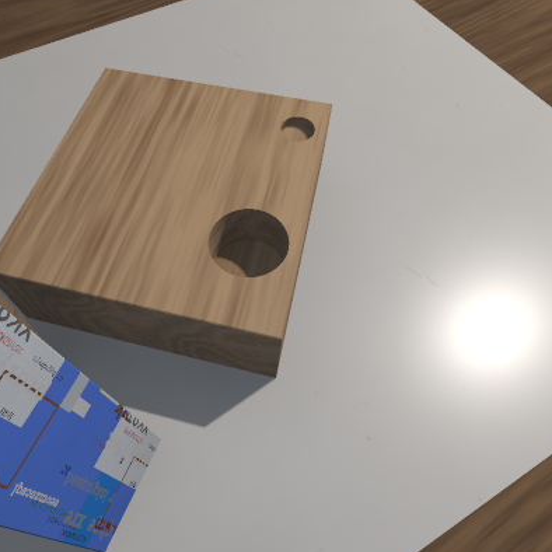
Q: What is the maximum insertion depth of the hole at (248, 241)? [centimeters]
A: Roughly 2.6 cm
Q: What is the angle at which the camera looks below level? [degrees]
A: Roughly 62 degrees
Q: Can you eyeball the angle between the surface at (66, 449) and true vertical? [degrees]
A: Roughly 13 degrees
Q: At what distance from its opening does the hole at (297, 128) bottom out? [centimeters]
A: Roughly 0.6 cm
